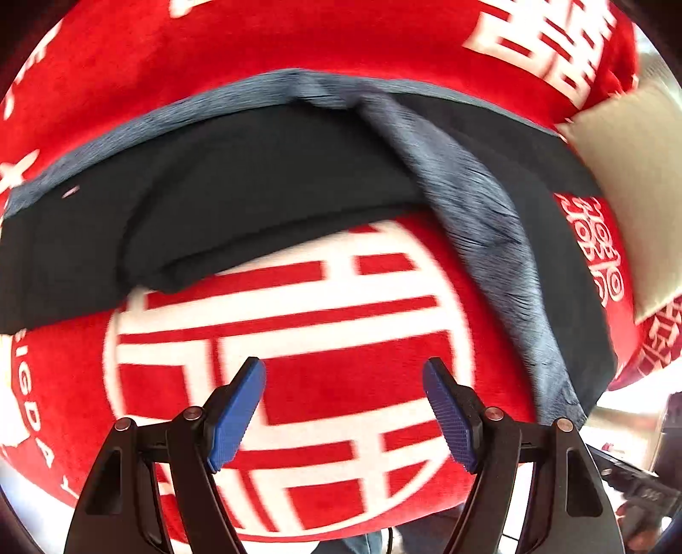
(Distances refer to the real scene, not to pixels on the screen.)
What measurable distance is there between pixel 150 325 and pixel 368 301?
15.4 centimetres

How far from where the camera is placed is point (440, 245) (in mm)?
174

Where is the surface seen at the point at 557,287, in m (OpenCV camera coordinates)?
(0.178, -0.002, 0.165)

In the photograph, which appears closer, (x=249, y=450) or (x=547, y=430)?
(x=547, y=430)

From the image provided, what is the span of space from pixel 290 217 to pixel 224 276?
0.06 metres

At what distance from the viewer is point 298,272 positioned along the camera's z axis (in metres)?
0.16

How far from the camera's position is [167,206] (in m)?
0.14

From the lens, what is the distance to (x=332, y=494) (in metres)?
0.14

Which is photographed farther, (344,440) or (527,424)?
(344,440)

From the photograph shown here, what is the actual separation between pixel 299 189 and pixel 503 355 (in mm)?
186

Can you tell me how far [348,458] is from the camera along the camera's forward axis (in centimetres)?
14.1

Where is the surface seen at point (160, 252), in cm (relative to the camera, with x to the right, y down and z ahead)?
(-11.5, -2.3, 13.5)

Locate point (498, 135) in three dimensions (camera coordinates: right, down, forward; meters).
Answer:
(0.179, -0.177, 0.224)

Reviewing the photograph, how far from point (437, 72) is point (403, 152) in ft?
0.74

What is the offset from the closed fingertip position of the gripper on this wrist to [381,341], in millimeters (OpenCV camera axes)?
(23, -3, 26)

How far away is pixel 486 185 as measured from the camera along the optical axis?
15.3 centimetres

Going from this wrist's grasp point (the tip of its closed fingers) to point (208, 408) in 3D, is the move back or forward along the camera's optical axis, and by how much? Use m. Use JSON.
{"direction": "back", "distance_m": 0.058}

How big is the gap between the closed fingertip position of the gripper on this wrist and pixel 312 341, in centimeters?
2.9

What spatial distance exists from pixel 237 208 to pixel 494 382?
0.21m

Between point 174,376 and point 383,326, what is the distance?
0.14 meters

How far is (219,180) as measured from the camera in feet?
0.49

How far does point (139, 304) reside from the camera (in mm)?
152

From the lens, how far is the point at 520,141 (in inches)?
9.20

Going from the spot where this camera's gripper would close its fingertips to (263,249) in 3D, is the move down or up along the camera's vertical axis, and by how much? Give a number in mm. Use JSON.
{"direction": "up", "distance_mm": 60}
